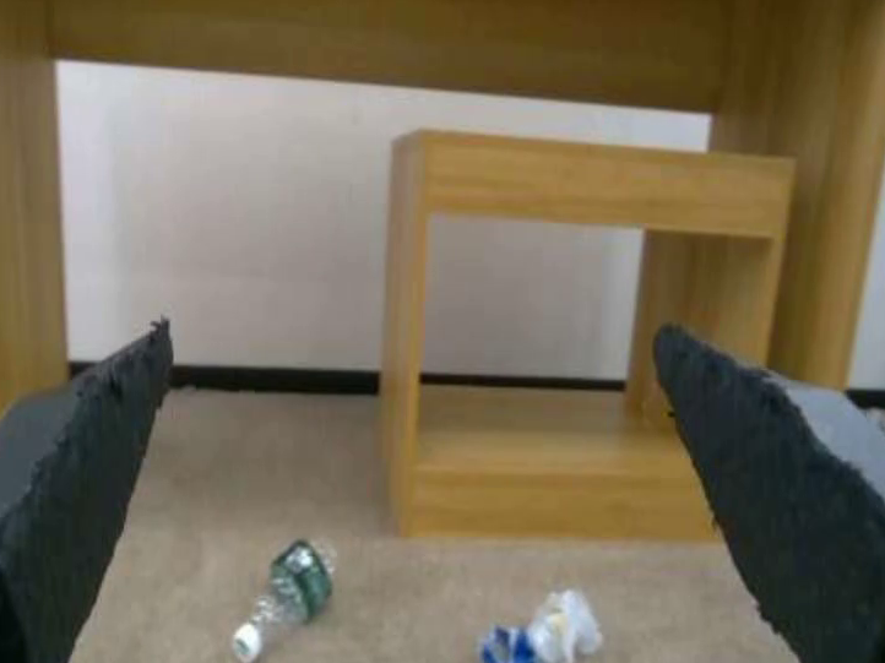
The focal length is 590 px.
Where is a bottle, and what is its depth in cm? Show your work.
Position in the image: (294, 599)
Edges: (265, 593), (312, 618)
Span in the image = sqrt((312 - 265)^2 + (618 - 593)^2) = 53 px
Physical span: about 6.4 cm
Depth = focal length * physical span / span in the image = 590 * 6.4 / 53 = 71.2 cm
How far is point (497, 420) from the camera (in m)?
1.126
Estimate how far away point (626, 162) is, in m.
0.890
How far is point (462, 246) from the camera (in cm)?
147.1
